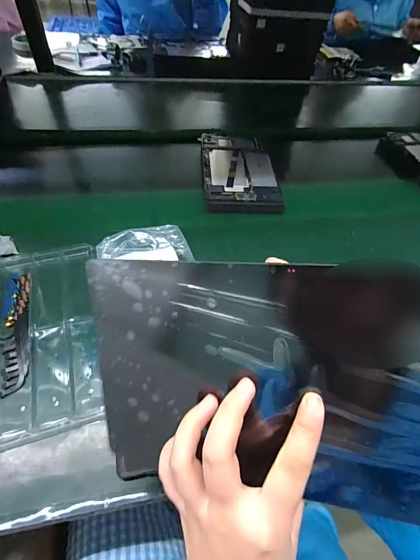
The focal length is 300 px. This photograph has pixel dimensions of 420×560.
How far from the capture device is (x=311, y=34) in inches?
36.10

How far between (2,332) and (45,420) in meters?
0.134

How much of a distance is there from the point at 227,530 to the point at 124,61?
1.208 metres

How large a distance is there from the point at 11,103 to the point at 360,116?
5.266 ft

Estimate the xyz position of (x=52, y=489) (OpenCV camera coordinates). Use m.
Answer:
(-0.159, 0.212, 0.304)

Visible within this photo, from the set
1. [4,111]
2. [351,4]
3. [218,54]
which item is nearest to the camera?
[4,111]

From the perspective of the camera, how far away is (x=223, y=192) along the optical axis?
58.1 cm

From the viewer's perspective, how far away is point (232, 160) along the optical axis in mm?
654

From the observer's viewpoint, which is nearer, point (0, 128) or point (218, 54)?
point (0, 128)

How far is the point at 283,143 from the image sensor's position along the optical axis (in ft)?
3.820

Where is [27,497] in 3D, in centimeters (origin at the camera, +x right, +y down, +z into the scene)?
(-18.1, 21.6, 29.7)

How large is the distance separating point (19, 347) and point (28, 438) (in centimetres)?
11.0

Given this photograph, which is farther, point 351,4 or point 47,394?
point 351,4

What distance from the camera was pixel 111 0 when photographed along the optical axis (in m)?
1.260

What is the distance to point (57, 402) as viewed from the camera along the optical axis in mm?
351

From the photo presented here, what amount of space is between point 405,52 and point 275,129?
79.7 cm

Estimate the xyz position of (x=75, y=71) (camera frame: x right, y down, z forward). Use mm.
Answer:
(-409, -635, 916)

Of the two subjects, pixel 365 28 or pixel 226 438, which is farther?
pixel 365 28

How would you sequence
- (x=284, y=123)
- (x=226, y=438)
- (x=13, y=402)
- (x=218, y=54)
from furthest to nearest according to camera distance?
(x=284, y=123) > (x=218, y=54) > (x=13, y=402) > (x=226, y=438)

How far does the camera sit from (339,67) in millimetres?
1064

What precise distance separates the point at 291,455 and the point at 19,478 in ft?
0.978

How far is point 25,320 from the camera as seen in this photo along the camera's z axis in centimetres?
40.1

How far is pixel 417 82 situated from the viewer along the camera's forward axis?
140.1 cm
